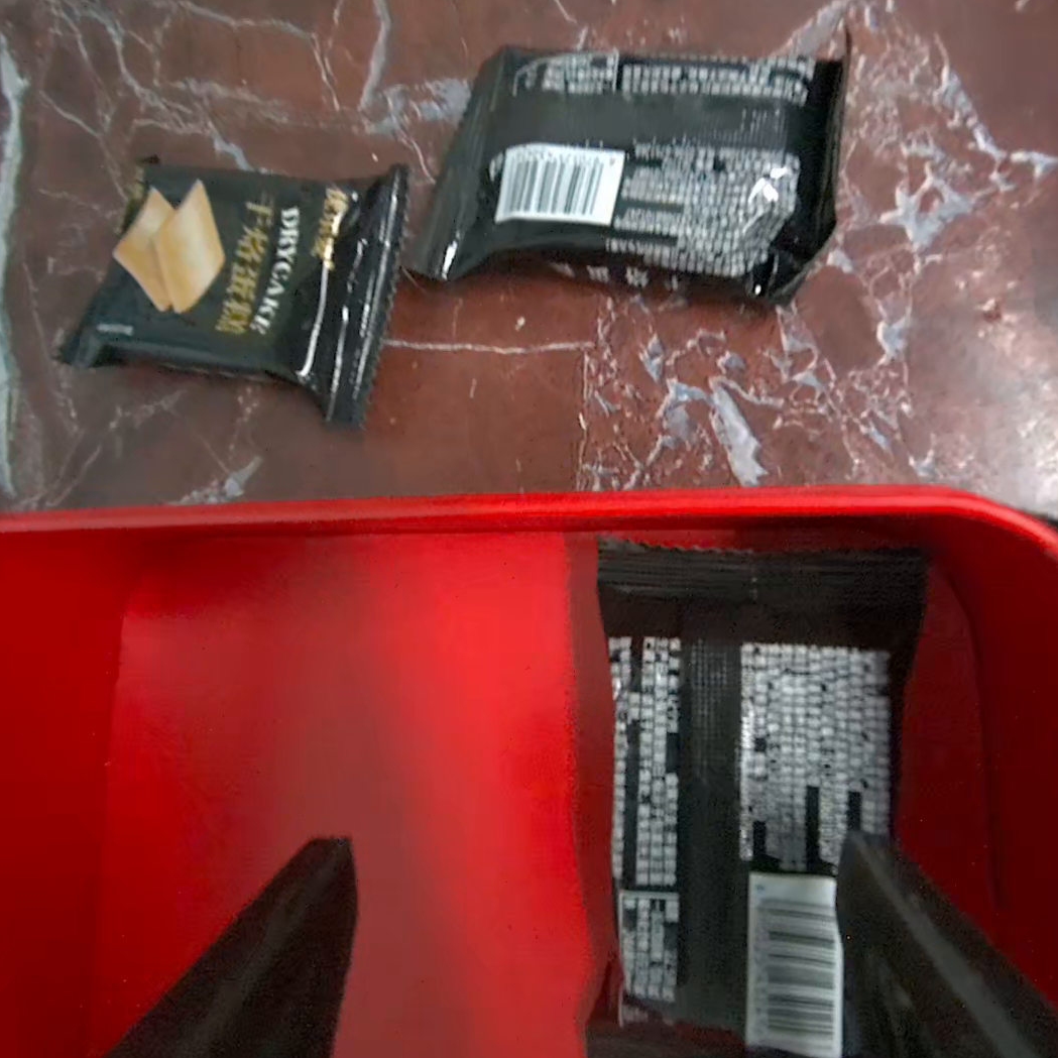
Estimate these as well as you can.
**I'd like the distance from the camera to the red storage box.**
about 15.2 cm

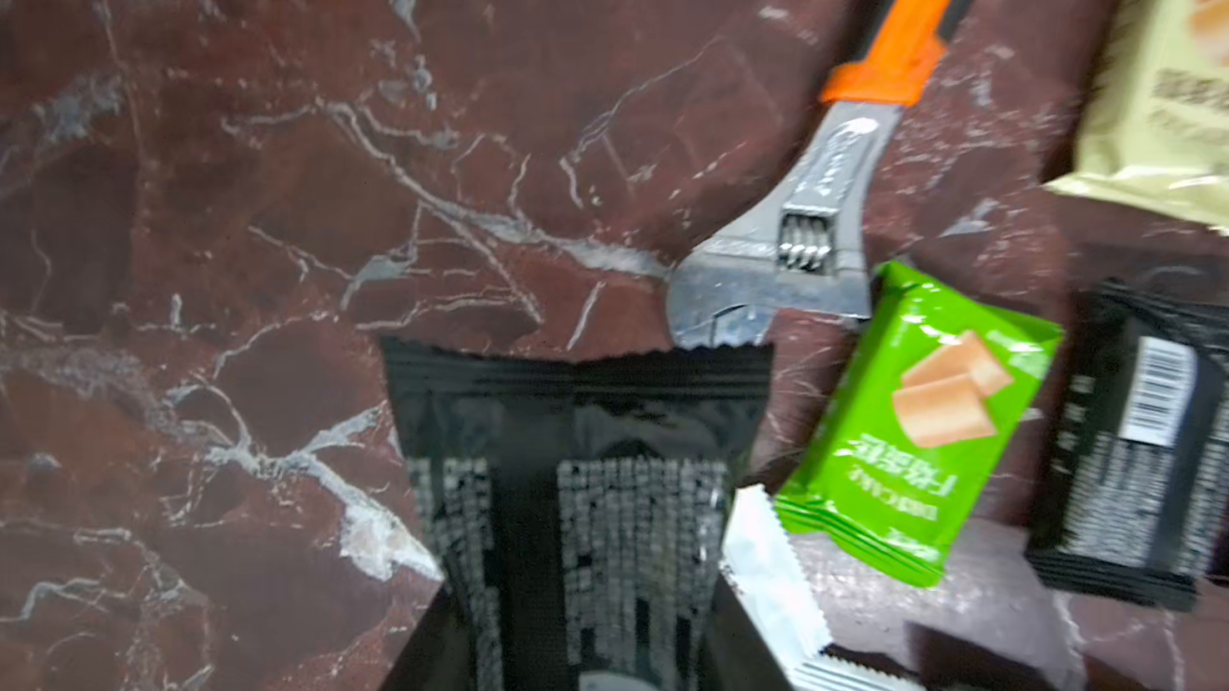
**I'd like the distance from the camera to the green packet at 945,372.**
about 15.5 cm

